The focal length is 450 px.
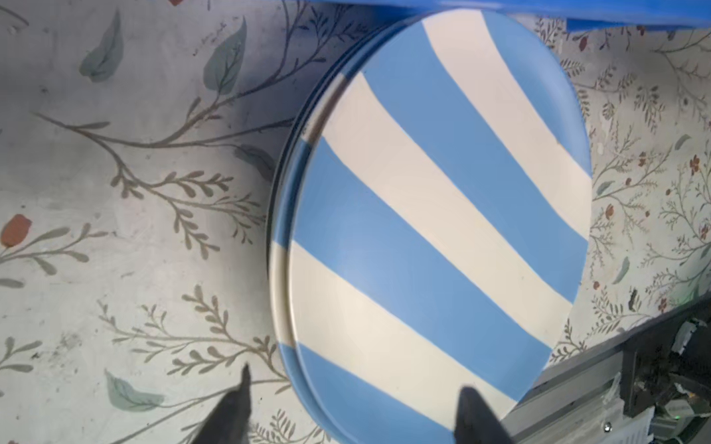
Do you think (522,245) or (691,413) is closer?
(522,245)

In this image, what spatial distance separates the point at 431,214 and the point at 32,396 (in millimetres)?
175

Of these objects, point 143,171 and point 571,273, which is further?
point 571,273

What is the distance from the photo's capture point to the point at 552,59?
22.7cm

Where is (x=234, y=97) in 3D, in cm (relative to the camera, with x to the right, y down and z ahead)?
(-5.3, -5.1, 18.8)

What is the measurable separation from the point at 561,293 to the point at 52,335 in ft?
0.85

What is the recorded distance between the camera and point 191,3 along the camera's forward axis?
0.17 metres

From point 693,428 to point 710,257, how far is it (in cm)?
16.9

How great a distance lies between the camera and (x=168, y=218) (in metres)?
0.19

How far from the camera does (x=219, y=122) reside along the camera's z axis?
188 mm

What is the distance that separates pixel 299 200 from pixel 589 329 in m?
0.32

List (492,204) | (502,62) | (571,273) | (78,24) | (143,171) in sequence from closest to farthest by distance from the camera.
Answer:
(78,24), (143,171), (502,62), (492,204), (571,273)

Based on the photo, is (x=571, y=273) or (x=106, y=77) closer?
(x=106, y=77)

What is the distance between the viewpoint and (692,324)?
46.8 cm

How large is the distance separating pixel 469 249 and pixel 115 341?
0.17 m

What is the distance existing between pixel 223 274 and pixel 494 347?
151 millimetres

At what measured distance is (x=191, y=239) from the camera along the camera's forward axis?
0.19m

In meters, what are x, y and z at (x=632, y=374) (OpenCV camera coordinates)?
(0.250, 0.125, 0.429)

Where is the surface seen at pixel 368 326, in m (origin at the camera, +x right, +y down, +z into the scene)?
(0.006, 0.042, 0.206)

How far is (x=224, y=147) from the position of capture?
191mm

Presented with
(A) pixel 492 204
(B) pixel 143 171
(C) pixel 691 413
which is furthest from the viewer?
(C) pixel 691 413

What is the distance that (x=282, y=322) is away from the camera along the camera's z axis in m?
0.17

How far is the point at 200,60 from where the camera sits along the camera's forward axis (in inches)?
6.97
